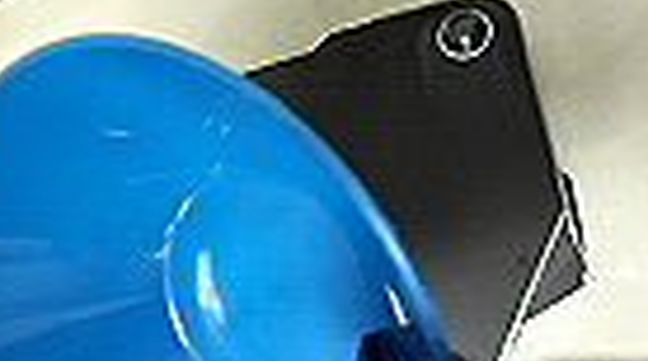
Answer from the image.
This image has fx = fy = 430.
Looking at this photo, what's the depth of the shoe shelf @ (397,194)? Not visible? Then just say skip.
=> skip
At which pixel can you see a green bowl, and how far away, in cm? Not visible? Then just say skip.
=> skip
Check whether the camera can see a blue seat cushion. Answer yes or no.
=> no
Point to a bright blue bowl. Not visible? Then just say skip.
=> (162,236)
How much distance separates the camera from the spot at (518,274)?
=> It's roughly 37.6 centimeters from the lens.
